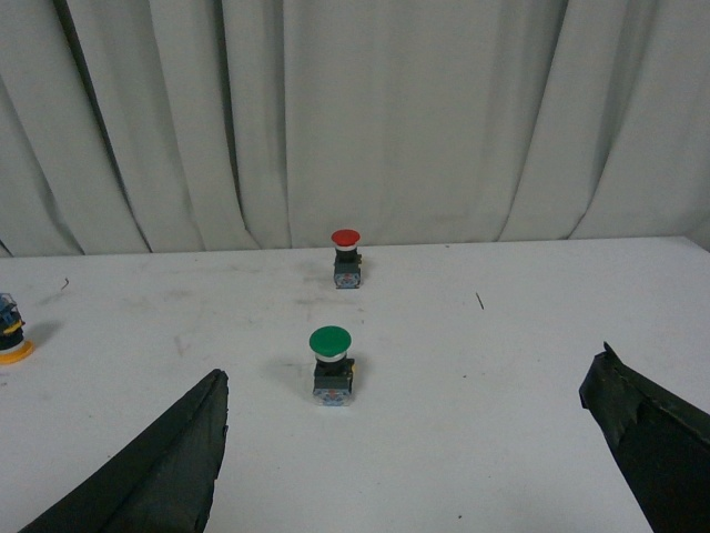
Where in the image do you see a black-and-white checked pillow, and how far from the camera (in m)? This image doesn't seem to have a black-and-white checked pillow in it.
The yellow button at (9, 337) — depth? About 0.486 m from the camera.
